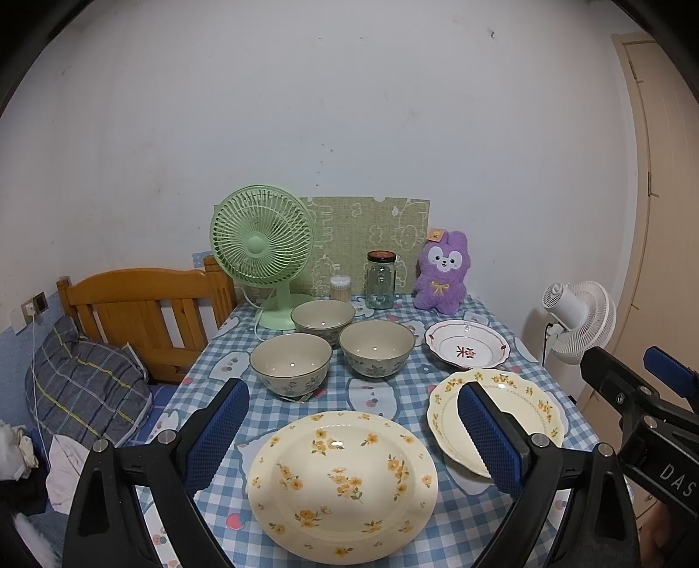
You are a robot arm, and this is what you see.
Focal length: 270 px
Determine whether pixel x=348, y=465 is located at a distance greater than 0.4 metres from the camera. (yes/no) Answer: no
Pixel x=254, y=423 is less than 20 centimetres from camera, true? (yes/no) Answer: no
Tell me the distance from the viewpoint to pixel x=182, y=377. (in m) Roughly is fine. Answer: 0.85
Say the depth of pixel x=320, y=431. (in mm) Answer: 316
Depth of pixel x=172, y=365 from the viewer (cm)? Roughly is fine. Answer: 83
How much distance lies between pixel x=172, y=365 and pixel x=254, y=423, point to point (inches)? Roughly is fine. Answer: 28
